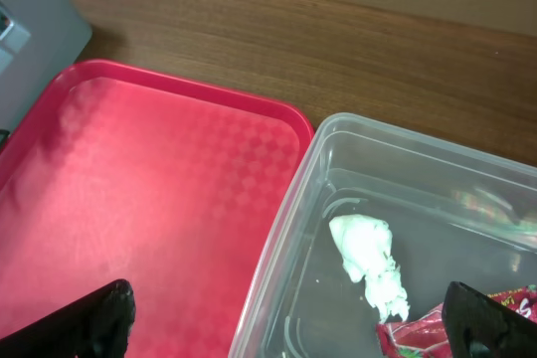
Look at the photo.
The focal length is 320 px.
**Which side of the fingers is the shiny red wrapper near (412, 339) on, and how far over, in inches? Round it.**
4 inches to the right.

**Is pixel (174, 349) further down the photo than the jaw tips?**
Yes.

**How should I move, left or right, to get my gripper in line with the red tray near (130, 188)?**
Left.

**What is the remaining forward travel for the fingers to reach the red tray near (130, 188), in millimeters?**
208 millimeters.

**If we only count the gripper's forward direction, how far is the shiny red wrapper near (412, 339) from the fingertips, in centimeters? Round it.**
10 centimeters.

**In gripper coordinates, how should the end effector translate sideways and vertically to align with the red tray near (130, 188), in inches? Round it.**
6 inches to the left; 3 inches down.

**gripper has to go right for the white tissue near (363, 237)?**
Yes.

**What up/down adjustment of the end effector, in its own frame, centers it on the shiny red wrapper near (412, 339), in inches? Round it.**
6 inches down.

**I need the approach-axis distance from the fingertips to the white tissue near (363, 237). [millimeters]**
140 millimeters.

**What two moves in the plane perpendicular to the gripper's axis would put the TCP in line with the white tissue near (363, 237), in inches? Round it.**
2 inches to the right; 3 inches down.

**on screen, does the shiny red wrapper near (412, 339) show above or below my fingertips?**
Below.

